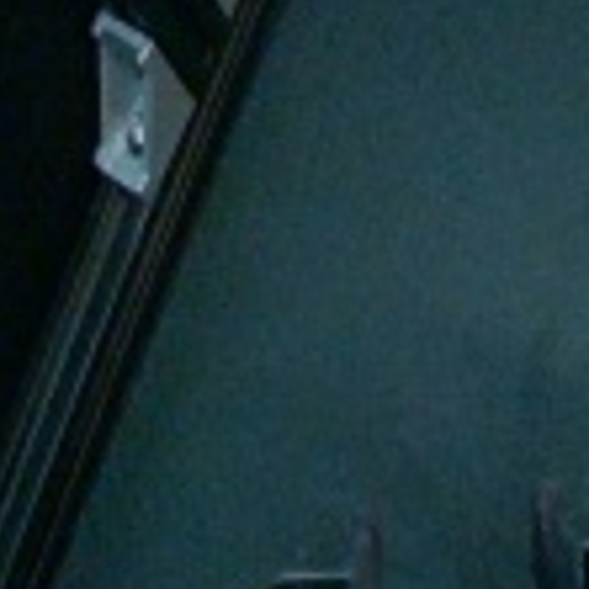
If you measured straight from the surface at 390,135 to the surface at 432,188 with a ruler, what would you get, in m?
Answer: 0.017 m
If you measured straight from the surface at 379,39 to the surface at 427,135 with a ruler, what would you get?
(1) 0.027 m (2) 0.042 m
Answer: (1) 0.027 m
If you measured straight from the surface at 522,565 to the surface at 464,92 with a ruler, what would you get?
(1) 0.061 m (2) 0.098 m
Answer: (2) 0.098 m
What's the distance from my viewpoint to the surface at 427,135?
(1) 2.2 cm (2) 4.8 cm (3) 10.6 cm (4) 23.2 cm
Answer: (4) 23.2 cm
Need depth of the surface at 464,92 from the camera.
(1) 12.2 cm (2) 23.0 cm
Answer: (2) 23.0 cm
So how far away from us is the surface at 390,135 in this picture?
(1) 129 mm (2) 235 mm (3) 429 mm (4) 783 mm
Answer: (2) 235 mm
